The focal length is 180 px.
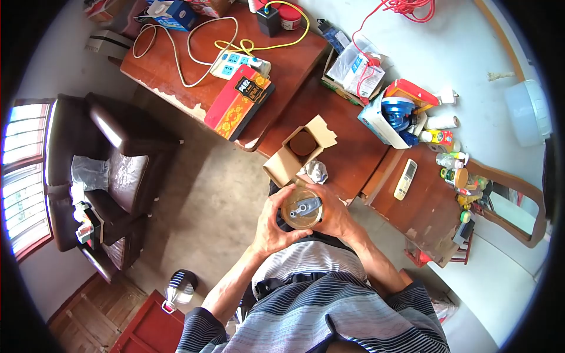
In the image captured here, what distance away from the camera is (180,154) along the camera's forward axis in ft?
4.21

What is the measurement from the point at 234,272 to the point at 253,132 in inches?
16.73

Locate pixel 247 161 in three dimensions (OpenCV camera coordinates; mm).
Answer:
(-245, -120, 1298)

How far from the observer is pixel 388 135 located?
53.9 cm

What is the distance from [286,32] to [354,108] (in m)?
0.40

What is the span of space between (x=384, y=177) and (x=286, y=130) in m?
0.45

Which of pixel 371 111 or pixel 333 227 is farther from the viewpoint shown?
pixel 371 111

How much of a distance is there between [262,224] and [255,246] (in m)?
0.06

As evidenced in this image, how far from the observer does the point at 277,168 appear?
0.54 metres

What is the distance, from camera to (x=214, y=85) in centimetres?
52.9

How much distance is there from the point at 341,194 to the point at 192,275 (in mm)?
1584

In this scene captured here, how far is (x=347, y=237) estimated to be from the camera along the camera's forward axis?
38.3 cm

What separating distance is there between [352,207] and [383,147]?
0.84 metres

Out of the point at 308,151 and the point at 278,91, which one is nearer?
the point at 278,91

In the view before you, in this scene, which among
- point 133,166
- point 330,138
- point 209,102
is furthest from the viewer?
point 133,166

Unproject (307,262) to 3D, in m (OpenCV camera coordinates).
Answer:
(0.063, 0.203, 0.398)

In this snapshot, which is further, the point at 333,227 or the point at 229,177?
the point at 229,177

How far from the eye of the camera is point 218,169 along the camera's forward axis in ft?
4.34

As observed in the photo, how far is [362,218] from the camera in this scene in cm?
142.3

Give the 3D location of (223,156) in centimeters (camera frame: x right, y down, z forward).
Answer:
(-43.4, -16.6, 131.2)

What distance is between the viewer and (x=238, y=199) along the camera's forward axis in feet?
4.43

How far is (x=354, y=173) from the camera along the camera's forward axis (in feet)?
2.37

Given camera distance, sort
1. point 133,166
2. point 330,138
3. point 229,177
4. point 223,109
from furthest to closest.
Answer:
point 229,177
point 133,166
point 223,109
point 330,138
